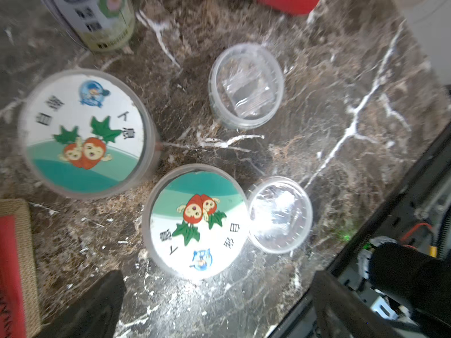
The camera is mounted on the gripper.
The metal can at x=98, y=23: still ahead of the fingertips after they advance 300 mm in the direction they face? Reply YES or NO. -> NO
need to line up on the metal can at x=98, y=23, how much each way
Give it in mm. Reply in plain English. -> For the TCP to aim directly at the metal can at x=98, y=23, the required in-plane correction is 107 mm left and 122 mm up.
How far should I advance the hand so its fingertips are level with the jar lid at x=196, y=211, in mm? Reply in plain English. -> Along the tool axis, the jar lid at x=196, y=211 sits beyond the tool tip by 56 mm.
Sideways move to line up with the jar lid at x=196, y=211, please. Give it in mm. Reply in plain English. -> The lateral move that lines the hand up with the jar lid at x=196, y=211 is 17 mm left.
